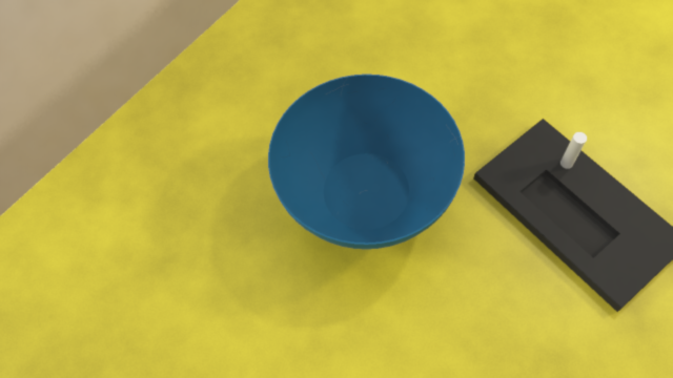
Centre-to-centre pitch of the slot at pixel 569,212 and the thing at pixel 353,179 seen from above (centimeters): 13.6
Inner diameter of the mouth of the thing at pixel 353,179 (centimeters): 12.0
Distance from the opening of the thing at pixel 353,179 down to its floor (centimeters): 5.0
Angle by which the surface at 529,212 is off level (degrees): 1
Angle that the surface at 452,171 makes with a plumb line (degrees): 23
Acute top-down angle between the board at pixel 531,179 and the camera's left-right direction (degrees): 50
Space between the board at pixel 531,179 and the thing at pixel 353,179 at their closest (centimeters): 3.2
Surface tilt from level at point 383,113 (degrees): 56
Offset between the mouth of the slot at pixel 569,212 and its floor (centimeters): 0.6
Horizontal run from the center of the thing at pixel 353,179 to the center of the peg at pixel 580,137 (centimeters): 13.9
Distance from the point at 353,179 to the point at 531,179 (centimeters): 12.1
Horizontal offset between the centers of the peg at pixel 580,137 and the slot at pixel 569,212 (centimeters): 3.8
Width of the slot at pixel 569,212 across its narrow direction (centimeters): 2.6
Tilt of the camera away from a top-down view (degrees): 27
